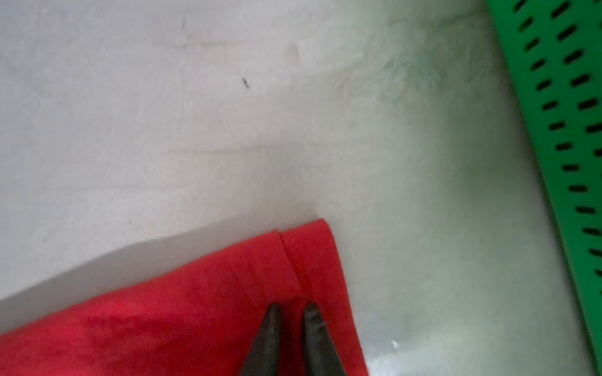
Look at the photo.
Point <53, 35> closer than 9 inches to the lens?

Yep.

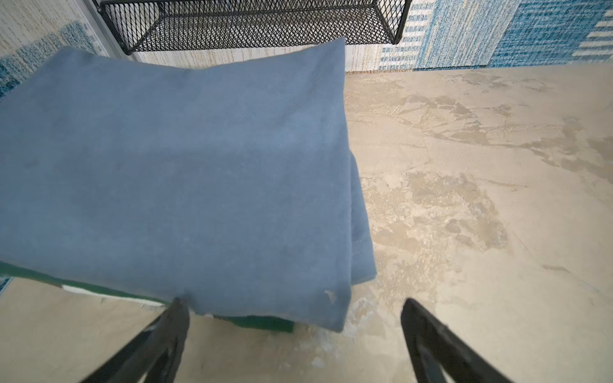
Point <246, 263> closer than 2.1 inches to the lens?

Nope.

